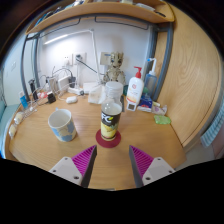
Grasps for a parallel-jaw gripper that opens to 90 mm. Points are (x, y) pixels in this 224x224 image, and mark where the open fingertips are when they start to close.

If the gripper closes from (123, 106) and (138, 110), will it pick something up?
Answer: Yes

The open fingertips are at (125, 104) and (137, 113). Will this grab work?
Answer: No

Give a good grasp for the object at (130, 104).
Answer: [[125, 106], [136, 109]]

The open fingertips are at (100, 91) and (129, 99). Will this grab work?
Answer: Yes

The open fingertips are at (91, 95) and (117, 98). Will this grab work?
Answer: No

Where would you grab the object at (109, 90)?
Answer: [[100, 96], [125, 99]]

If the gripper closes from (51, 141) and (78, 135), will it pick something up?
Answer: No

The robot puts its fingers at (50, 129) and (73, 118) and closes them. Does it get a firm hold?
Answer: Yes

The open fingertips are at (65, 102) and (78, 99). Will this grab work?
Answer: Yes

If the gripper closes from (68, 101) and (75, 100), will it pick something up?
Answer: No

